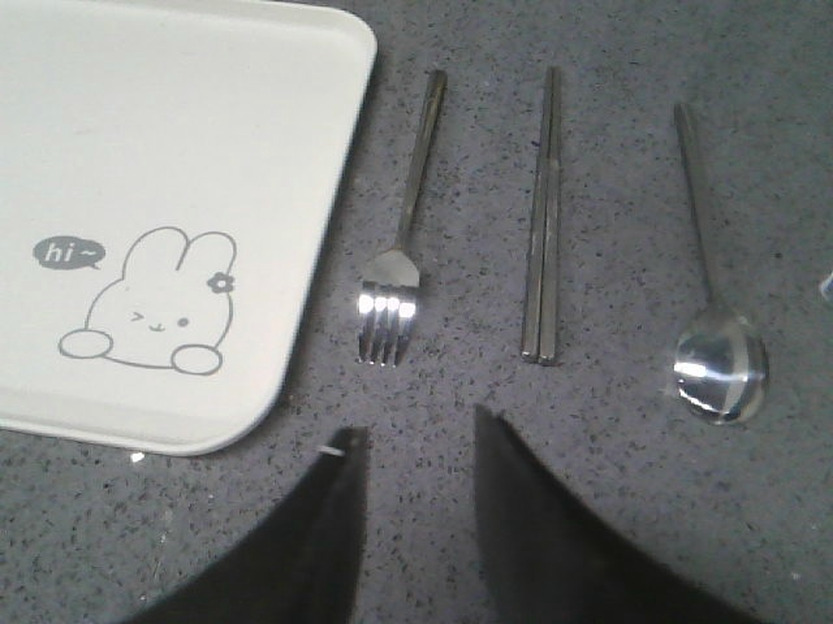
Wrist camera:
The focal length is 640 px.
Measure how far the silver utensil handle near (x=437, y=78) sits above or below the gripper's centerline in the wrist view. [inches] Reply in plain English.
That's 2.3 inches up, gripper frame.
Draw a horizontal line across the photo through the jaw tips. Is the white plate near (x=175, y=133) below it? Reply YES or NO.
NO.
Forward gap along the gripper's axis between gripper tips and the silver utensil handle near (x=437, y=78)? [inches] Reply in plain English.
About 10.9 inches along the axis.
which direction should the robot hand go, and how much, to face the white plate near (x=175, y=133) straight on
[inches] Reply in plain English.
5.0 inches to the left and 1.3 inches up.
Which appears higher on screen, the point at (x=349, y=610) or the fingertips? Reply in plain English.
The fingertips are higher in the photo.
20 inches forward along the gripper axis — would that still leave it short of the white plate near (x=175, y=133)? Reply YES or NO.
NO
